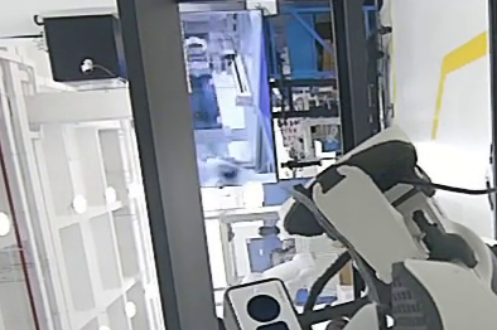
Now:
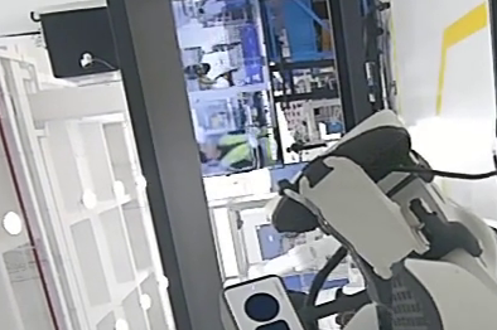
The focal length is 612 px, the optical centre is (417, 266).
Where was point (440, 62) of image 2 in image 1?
[438, 87]
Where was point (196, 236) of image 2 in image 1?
[190, 243]
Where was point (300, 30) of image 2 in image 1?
[302, 49]
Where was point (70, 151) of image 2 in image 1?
[63, 155]
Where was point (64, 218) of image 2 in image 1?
[54, 221]
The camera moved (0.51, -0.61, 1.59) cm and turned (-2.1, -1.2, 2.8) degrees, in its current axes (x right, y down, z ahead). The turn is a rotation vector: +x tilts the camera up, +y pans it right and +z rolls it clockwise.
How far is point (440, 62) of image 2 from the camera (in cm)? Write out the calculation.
Same point in image 1: (438, 87)
Lens distortion: small
Corrected for the turn = (438, 87) rotated by (2.1, 1.2, -2.8) degrees = (442, 61)
Shift in x = 442 - 440 = 2 px, too small to triangulate
Estimated depth: about 338.0 cm
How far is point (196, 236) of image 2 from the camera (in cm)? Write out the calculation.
Same point in image 1: (190, 243)
Lens distortion: small
Corrected for the turn = (190, 243) rotated by (2.1, 1.2, -2.8) degrees = (203, 232)
Shift in x = 203 - 196 = 7 px, too small to triangulate
Estimated depth: about 102.1 cm
